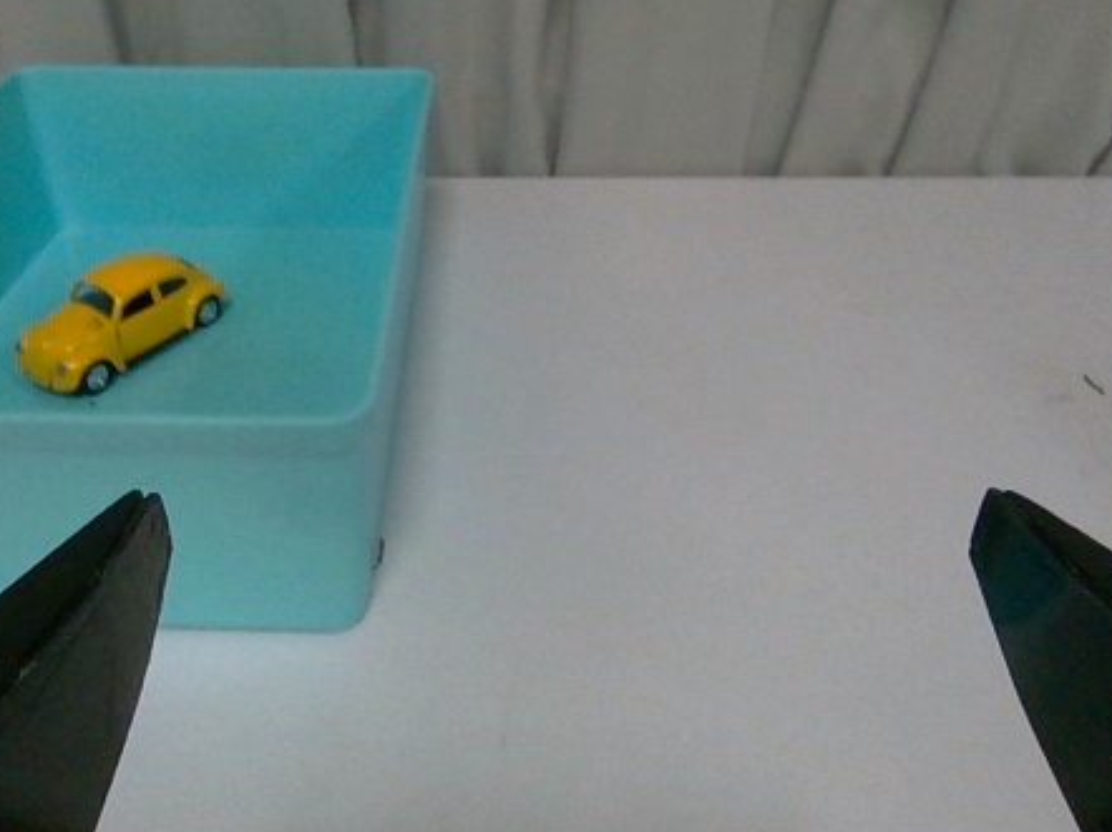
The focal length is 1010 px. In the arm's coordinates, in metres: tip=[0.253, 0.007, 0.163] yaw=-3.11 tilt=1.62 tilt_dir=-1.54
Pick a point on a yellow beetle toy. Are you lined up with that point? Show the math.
Yellow beetle toy: pixel (119, 320)
Spot straight below the gripper: below the image
Offset right in the image ≈ -0.166 m
Offset up in the image ≈ 0.331 m
Image right, in the arm's axes = (cos(yaw), sin(yaw)) = (cos(-3.11), sin(-3.11)) = (-1.000, -0.032)
Image up, in the arm's axes = (-sin(yaw), cos(yaw)) = (0.032, -1.000)
Move = offset right × image right + offset up × image up = -0.166 × (-1.000, -0.032) + 0.331 × (0.032, -1.000) = (0.177, -0.326) m
New position = tip + move = (0.253, 0.007) + (0.177, -0.326) = (0.430, -0.319) m
Distance to move = √(0.177² + (-0.326)²) = 0.371 m
Lined up (within 0.02 m)? 0.371 ≥ 0.02, so no
